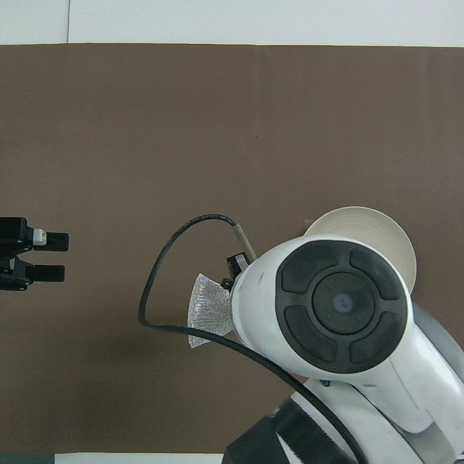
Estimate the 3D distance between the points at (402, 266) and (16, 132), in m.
0.803
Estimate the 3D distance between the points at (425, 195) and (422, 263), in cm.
13.6
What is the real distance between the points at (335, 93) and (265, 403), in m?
0.619
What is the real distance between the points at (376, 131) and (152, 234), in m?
0.488
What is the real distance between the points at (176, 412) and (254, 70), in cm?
68.0
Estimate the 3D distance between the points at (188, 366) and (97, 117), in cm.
52.0
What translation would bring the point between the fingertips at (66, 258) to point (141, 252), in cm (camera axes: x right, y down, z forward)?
2.2, 0.6, 29.1
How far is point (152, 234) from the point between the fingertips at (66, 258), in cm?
30.0
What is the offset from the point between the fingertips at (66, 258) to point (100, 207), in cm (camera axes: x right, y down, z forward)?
-6.3, -8.1, 30.8
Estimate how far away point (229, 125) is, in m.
0.883
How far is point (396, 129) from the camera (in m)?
0.882
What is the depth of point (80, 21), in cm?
90.9
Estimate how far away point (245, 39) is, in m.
0.908
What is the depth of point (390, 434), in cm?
24.7
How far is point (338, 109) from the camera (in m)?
0.885
